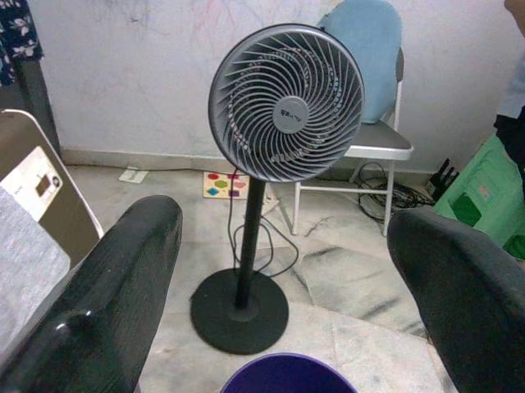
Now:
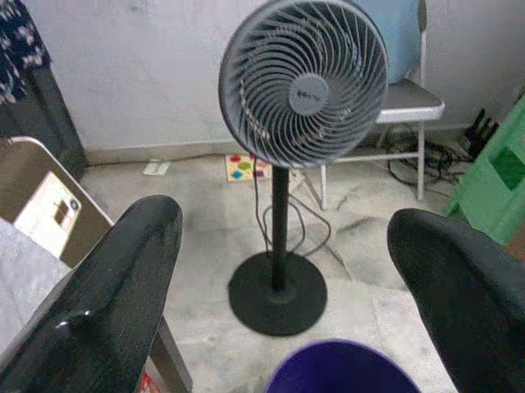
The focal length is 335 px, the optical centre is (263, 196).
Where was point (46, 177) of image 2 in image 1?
[33, 149]
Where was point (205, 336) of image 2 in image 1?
[160, 347]
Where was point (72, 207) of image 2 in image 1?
[54, 183]
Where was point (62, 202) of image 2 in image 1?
[45, 176]
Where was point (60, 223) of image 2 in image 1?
[40, 195]
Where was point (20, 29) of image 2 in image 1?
[17, 20]
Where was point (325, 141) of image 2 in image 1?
[303, 160]
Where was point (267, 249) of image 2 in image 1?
[235, 266]
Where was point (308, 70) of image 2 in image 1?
[293, 94]
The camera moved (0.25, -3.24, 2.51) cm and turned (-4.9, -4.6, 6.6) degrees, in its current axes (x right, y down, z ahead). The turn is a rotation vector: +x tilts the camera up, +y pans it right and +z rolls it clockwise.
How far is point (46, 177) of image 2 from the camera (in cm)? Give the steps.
Match in image 1: (33, 149)
Lens distortion: small
Corrected for the turn = (33, 149) rotated by (4.9, 4.6, -6.6) degrees = (63, 147)
Shift in y = 147 − 177 = -30 px
Pixels from centre = 147 − 196 = -49 px
Depth = (focal length × move down − pixels from centre × move ahead) ÷ shift = (335 × (-3.24) − (-49) × 2.51) ÷ (-30) = (-1085.4 − (-122.99)) ÷ (-30) = -962.41 ÷ (-30) = 32.1 cm
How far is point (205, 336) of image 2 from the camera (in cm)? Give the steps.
Match in image 1: (160, 347)
Lens distortion: small
Corrected for the turn = (160, 347) rotated by (4.9, 4.6, -6.6) degrees = (207, 320)
Shift in y = 320 − 336 = -16 px
Pixels from centre = 320 − 196 = 124 px
Depth = (focal length × move down − pixels from centre × move ahead) ÷ shift = (335 × (-3.24) − 124 × 2.51) ÷ (-16) = (-1085.4 − 311.24) ÷ (-16) = -1396.64 ÷ (-16) = 87.3 cm
